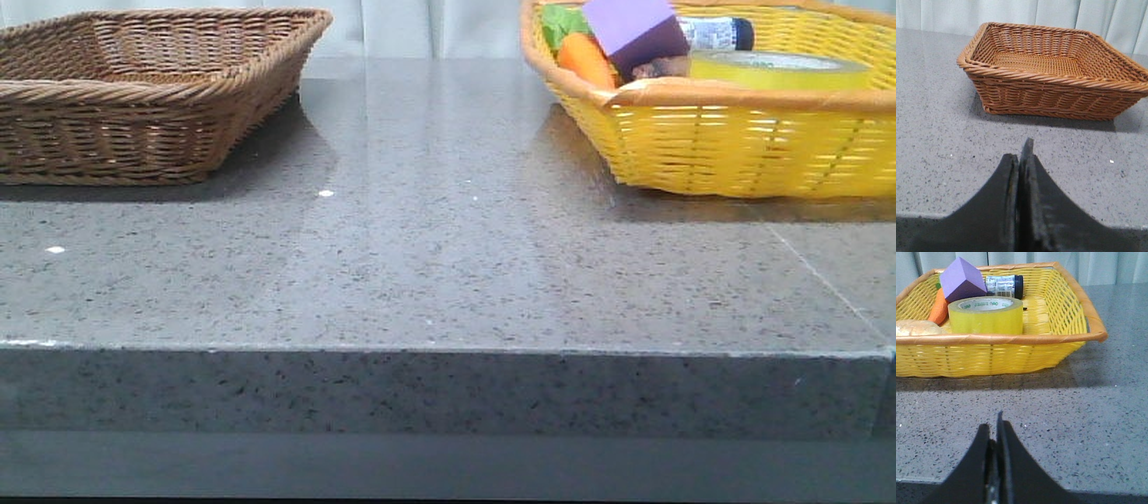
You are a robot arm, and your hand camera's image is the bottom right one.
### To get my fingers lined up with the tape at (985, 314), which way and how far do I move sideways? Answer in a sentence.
The left/right gap between the gripper fingers and the tape at (985, 314) measures 0.4 in left.

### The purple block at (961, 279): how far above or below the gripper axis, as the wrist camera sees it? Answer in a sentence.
The gripper's vertical error to the purple block at (961, 279), expressed in its own frame, is 2.5 in up.

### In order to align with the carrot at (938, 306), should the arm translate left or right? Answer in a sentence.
The lateral correction needed for the carrot at (938, 306) is to the left.

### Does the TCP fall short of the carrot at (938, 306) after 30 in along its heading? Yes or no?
no

